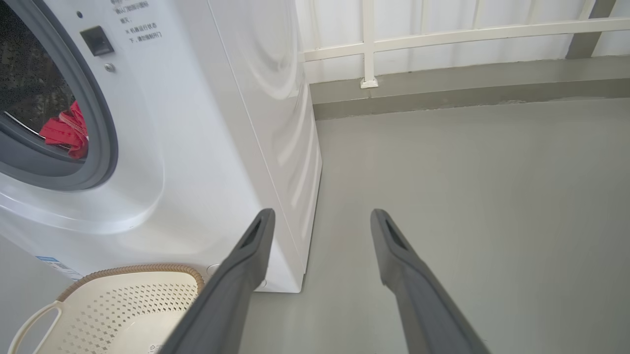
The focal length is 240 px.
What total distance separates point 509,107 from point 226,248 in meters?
1.129

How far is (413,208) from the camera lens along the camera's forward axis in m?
0.631

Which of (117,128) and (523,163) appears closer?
(117,128)

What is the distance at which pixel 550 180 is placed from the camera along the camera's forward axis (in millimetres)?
619

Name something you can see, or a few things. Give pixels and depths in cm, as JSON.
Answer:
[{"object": "basket", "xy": [113, 305], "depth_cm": 48.9}, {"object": "white railing", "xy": [369, 44], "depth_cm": 100.1}, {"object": "washing machine", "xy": [197, 147], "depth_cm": 25.5}]

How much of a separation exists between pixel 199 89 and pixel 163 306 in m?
0.497

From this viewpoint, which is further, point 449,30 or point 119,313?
point 449,30

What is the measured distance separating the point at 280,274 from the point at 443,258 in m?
0.349

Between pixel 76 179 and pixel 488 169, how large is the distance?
925mm

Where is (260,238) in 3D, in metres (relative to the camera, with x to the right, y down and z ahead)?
(-0.020, 0.015, 0.089)

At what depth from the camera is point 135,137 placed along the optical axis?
0.279 meters

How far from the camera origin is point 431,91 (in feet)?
3.172

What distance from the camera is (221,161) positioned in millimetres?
265

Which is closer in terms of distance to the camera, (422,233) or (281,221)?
(281,221)

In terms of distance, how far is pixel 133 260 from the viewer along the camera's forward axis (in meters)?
0.459

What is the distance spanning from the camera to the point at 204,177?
0.285 m

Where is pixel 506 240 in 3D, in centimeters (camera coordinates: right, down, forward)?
(42.2, 9.4, 52.0)

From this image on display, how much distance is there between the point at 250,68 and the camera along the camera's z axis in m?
0.289
